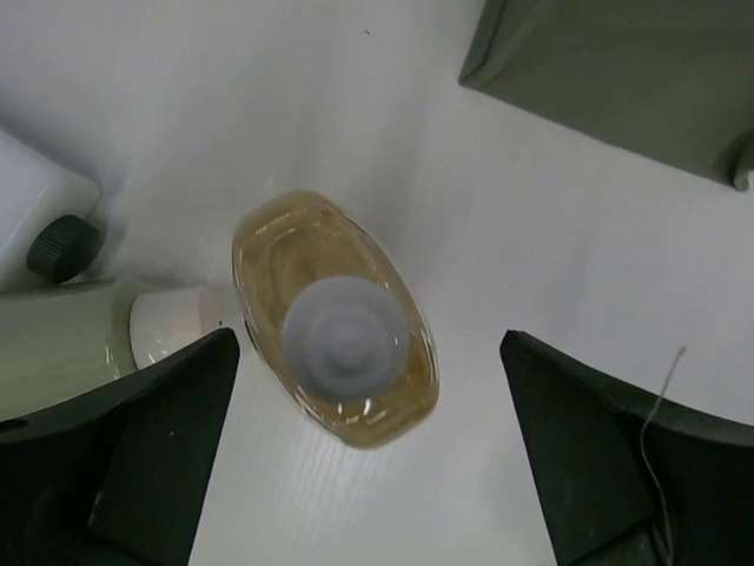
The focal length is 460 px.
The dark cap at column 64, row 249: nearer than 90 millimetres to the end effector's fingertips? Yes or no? no
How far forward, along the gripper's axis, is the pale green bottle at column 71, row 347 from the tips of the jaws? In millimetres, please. 29 millimetres
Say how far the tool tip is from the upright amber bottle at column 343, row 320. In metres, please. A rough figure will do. 0.04 metres
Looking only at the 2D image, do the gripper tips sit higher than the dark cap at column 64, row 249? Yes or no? no
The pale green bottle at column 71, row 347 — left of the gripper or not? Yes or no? yes
